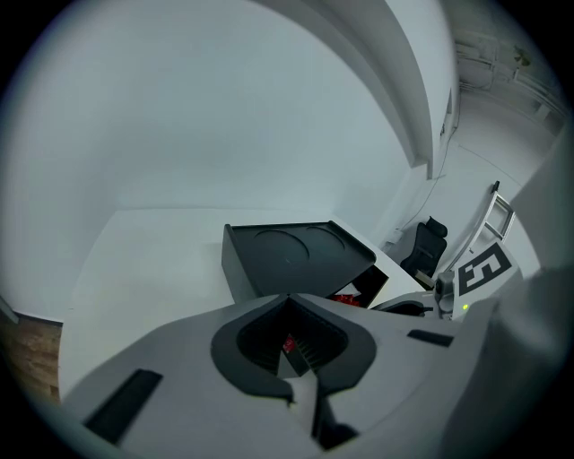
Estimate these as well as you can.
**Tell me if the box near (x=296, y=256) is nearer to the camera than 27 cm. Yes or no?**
yes

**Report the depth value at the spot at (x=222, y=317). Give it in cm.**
6.3 cm

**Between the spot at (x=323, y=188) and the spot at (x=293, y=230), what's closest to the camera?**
the spot at (x=293, y=230)

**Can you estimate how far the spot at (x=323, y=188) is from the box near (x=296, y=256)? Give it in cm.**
42.6 cm

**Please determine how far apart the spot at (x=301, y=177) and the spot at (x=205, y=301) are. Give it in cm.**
43.4 cm

